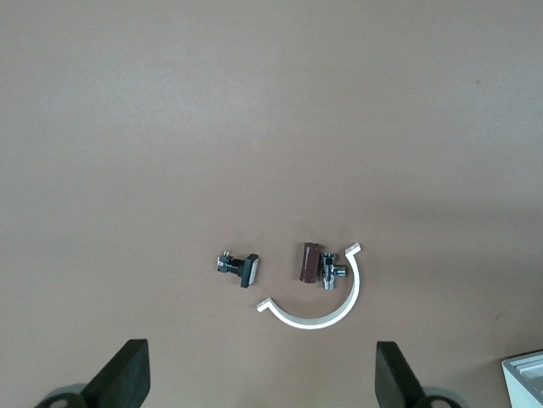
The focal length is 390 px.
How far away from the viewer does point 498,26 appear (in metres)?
0.557

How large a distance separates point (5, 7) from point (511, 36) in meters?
0.765

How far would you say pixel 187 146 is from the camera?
0.625 meters

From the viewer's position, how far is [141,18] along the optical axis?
0.600m

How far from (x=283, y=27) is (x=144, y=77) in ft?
0.749

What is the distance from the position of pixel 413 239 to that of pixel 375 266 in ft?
0.246

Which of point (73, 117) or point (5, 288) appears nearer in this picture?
point (73, 117)

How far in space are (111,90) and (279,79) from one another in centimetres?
26.6

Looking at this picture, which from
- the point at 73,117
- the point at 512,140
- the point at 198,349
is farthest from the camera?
the point at 198,349

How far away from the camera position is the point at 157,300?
670 millimetres

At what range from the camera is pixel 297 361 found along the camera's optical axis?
2.184 feet

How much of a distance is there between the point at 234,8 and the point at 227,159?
22.5 centimetres

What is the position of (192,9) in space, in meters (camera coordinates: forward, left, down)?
(0.592, 0.119, -0.292)

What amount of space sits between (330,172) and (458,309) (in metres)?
0.317

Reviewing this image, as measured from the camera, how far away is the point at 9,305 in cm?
69.5

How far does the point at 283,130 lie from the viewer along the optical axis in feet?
1.994

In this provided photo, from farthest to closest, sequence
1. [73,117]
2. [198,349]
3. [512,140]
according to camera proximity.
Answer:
[198,349]
[73,117]
[512,140]

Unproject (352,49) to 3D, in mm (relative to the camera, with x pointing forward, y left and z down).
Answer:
(580, -122, -232)

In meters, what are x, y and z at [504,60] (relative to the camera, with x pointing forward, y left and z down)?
(0.563, -0.347, -0.214)

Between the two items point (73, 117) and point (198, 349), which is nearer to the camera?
point (73, 117)

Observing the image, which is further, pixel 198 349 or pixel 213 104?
pixel 198 349

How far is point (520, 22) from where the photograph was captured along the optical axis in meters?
0.553

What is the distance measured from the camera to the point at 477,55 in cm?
56.5
